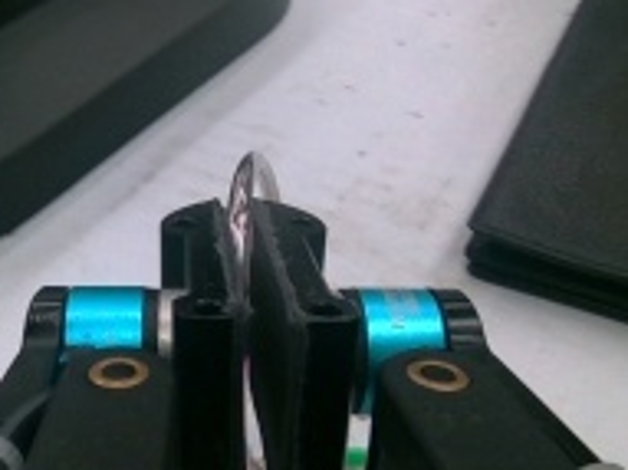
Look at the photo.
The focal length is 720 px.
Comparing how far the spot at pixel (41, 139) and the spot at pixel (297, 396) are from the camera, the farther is the spot at pixel (41, 139).
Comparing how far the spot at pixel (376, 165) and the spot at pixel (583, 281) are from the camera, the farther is the spot at pixel (376, 165).
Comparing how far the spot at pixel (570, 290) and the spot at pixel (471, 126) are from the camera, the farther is the spot at pixel (471, 126).
